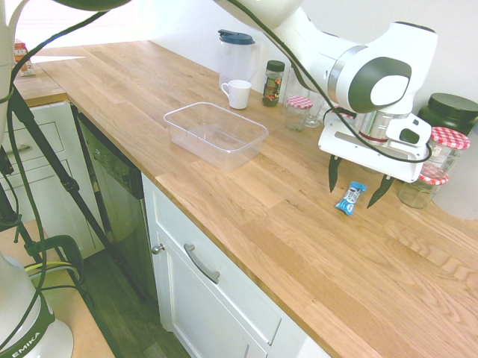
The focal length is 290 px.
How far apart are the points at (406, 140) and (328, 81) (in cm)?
17.6
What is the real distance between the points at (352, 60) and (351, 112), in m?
0.160
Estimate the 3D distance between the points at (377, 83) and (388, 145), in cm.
16.7
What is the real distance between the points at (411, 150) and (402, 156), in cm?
2.7
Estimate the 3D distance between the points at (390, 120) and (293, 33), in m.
0.219
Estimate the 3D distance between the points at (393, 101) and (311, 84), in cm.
13.2
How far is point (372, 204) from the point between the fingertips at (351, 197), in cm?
4.8
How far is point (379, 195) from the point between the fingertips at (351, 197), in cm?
6.6
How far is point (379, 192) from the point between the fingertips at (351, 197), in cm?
6.9
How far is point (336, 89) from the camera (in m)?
0.442
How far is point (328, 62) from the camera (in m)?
0.451
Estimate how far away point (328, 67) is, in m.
0.449
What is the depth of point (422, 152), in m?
0.499
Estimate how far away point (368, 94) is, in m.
0.415
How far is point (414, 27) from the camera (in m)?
0.420
